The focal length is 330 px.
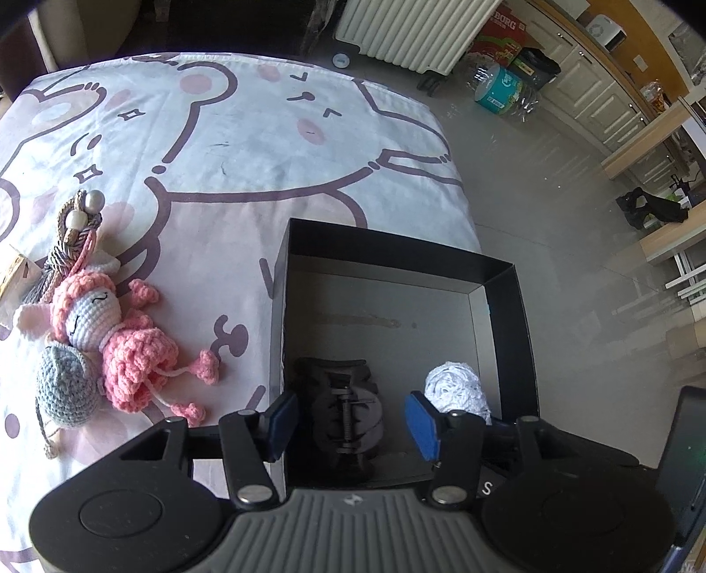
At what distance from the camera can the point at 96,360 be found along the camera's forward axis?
16.2 cm

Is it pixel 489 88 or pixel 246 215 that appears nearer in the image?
pixel 246 215

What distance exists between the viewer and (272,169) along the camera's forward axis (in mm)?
291

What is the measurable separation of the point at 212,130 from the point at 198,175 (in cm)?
7.1

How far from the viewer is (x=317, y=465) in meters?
0.196

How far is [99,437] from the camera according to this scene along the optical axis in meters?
0.172

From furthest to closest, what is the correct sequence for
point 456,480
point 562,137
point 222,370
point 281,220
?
point 562,137 → point 281,220 → point 222,370 → point 456,480

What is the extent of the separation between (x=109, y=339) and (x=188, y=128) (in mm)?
245

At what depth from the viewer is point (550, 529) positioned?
0.144 feet

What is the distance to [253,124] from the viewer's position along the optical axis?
1.000 feet

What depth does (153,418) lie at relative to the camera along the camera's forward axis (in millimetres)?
193

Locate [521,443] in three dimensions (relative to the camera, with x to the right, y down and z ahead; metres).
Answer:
(0.046, 0.033, 0.077)

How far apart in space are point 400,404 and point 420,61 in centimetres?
90.1

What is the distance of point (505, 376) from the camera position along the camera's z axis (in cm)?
25.6

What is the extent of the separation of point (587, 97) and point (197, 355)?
1987mm

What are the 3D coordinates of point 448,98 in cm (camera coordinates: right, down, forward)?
(29.7, -68.9, 81.4)

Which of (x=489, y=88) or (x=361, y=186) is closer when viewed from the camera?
(x=361, y=186)
